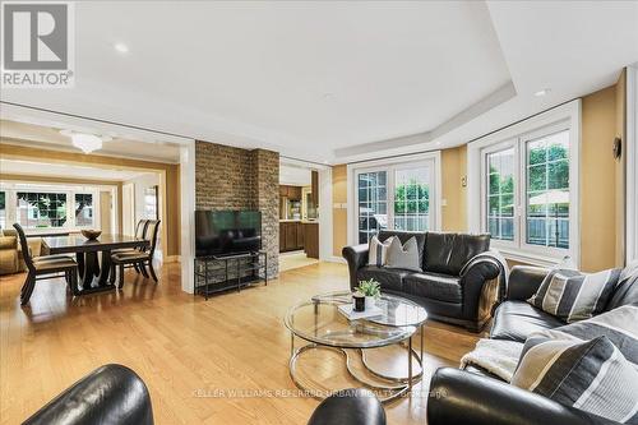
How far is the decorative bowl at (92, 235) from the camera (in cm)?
418.6
